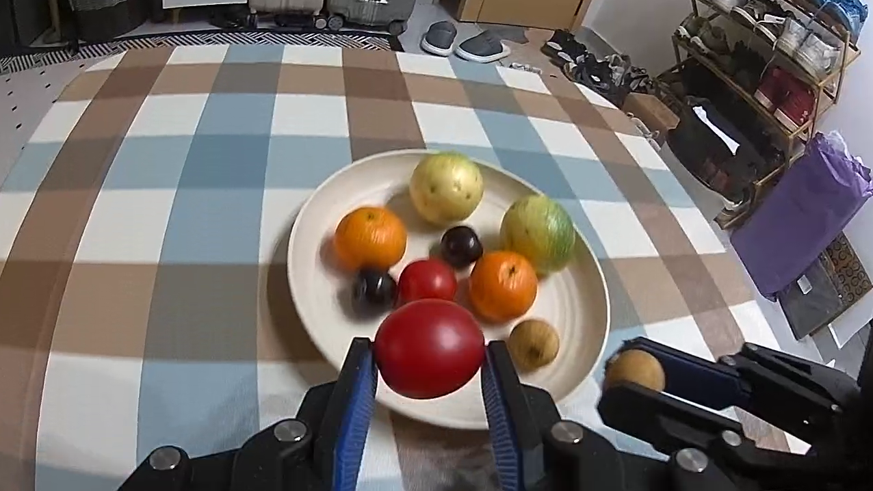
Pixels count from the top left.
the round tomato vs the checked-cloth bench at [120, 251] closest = round tomato
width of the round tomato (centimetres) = 3.2
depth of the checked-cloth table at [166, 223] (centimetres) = 23.9
